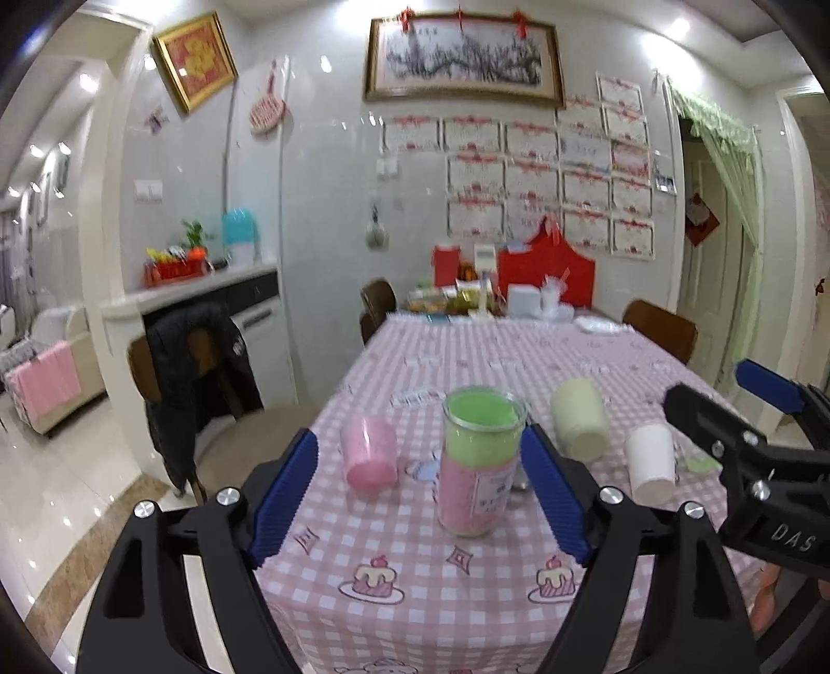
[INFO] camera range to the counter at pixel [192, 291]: 35.3 inches
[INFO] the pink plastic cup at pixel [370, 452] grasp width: 2.2 inches
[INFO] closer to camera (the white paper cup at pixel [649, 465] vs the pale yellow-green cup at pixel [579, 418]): the white paper cup
